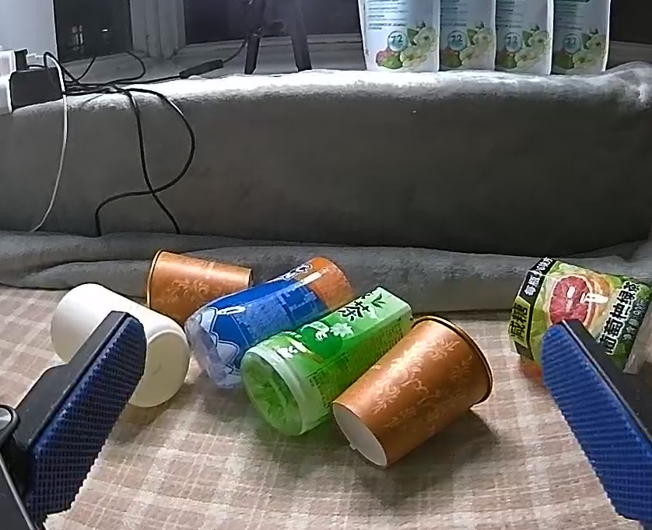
which of the orange cup @ (193, 284) and pixel (413, 474) does the camera see from farther away
orange cup @ (193, 284)
how far is the blue bottle @ (259, 319) from the green bottle @ (321, 362) in real life
Measure in cm. Round it. Digits only.
7
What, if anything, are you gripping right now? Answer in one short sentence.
I'm not gripping anything; my jaws are open.
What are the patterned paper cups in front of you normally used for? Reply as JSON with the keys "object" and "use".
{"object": "paper cup", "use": "holding drinks"}
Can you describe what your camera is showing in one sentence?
Several cups and bottles are lying on their sides on a checked cloth, with a grey fabric-covered ledge behind them holding cables and a row of pouches.
